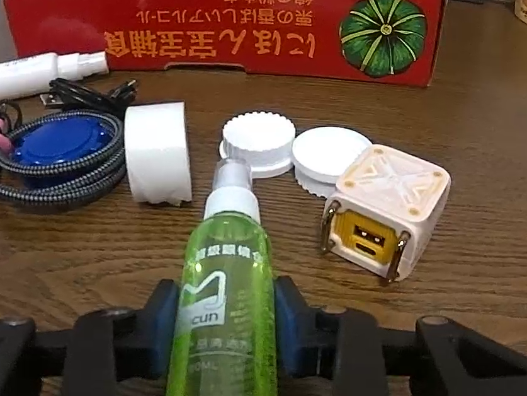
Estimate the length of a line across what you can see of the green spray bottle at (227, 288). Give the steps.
Real size ≈ 2.5 cm
Edge pixels: (181, 288), (272, 288)
Size in the image = 272 − 181 = 91 px
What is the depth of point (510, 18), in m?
0.450
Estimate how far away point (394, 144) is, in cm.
25.5
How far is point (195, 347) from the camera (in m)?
0.108
